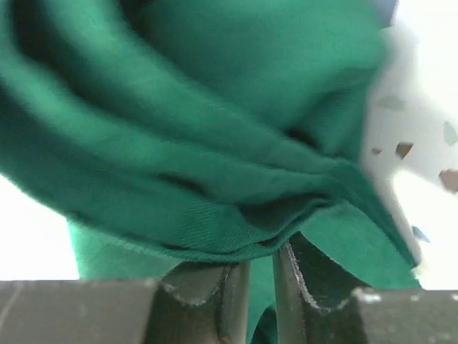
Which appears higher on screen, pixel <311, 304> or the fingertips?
the fingertips
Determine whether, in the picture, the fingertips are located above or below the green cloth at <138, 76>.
below
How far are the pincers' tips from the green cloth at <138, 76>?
0.076 m
